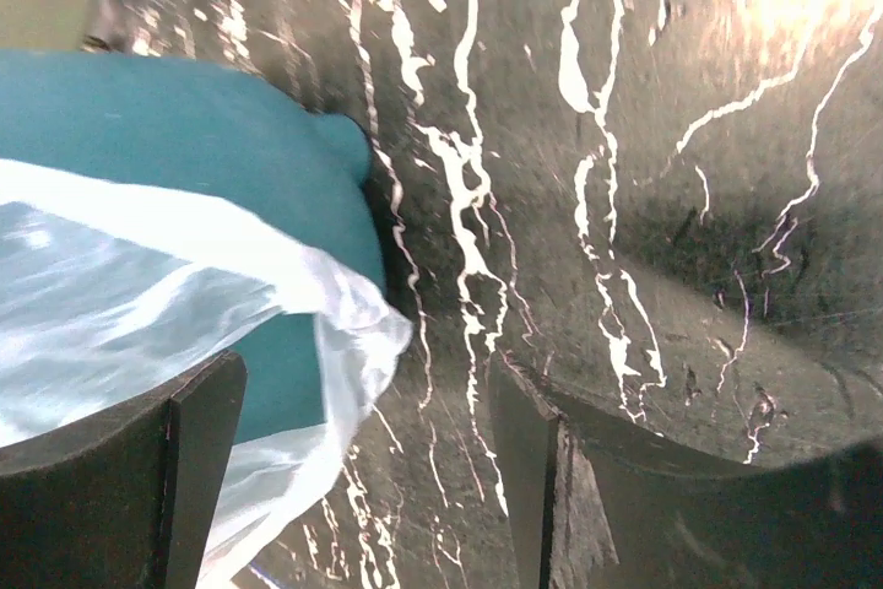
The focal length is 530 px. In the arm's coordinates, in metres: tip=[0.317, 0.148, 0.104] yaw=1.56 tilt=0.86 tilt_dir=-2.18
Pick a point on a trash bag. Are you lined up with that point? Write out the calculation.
Trash bag: pixel (65, 282)
Spot straight below the gripper: (529, 272)
Gap right in the image ≈ -0.060 m
Gap up in the image ≈ 0.023 m
Image right, in the arm's axes = (cos(yaw), sin(yaw)) = (cos(1.56), sin(1.56)) = (0.011, 1.000)
Image up, in the arm's axes = (-sin(yaw), cos(yaw)) = (-1.000, 0.011)
Move = gap right × image right + gap up × image up = -0.060 × (0.011, 1.000) + 0.023 × (-1.000, 0.011) = (-0.024, -0.060) m
Target = tip + move = (0.317, 0.148) + (-0.024, -0.060) = (0.293, 0.088) m
Distance to move = √((-0.024)² + (-0.060)²) = 0.065 m
Lined up (within 0.02 m)? 0.065 ≥ 0.02, so no
